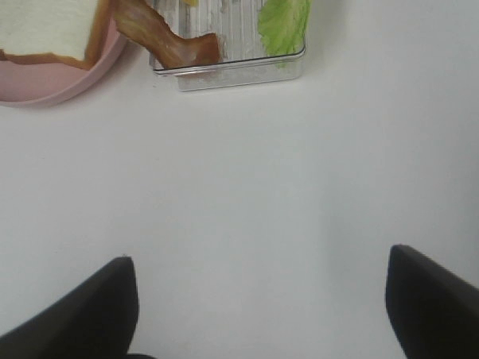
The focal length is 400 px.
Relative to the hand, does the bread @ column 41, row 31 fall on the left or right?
Pretty sure it's left.

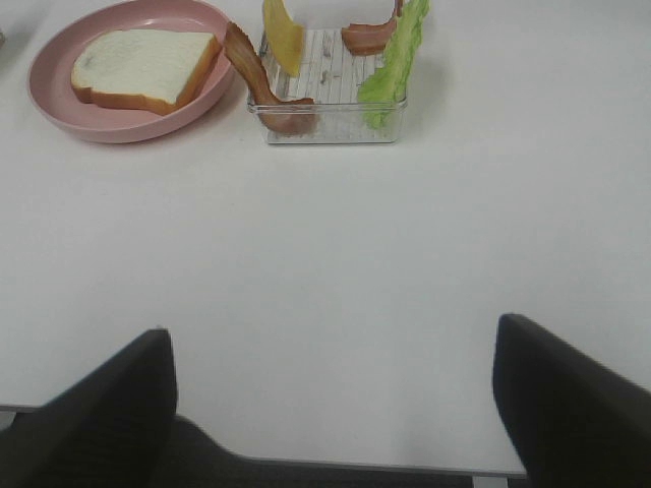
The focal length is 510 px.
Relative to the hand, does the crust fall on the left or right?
Pretty sure it's left.

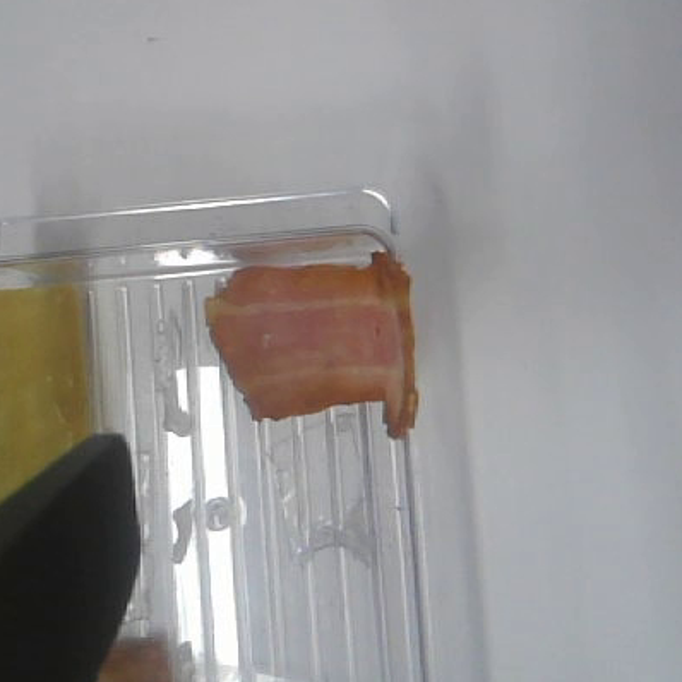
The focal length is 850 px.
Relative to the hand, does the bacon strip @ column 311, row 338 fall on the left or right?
Pretty sure it's left.

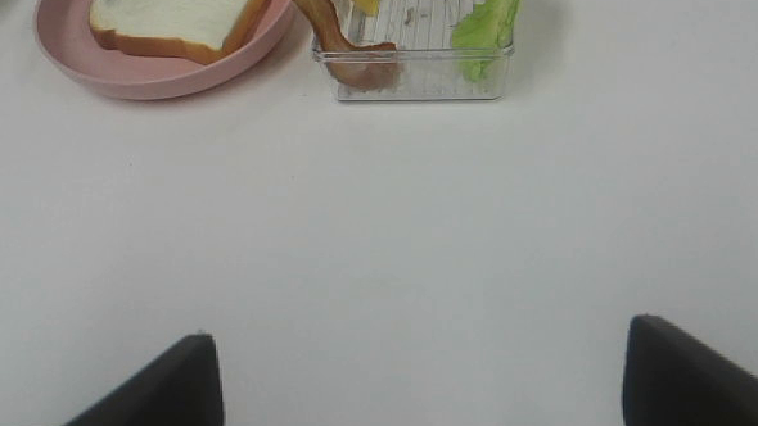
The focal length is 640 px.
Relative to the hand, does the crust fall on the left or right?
Pretty sure it's left.

